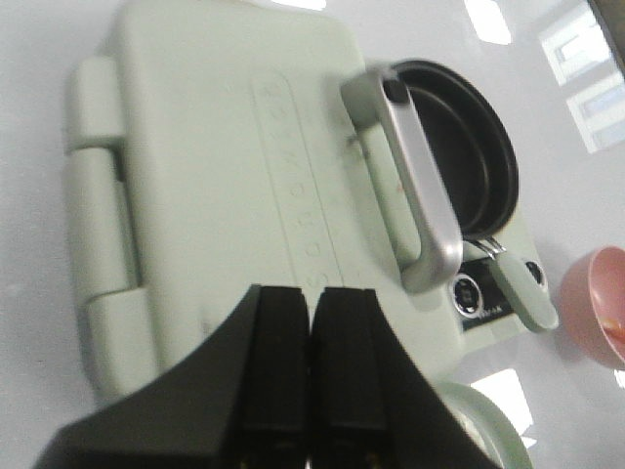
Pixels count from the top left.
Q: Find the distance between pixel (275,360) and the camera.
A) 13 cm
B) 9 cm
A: B
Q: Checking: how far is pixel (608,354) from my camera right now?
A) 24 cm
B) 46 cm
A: B
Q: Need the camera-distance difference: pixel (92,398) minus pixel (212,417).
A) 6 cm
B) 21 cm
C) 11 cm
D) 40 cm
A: B
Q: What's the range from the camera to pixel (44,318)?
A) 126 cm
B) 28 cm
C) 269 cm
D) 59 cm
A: B
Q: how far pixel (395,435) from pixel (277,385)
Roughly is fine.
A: 2 cm
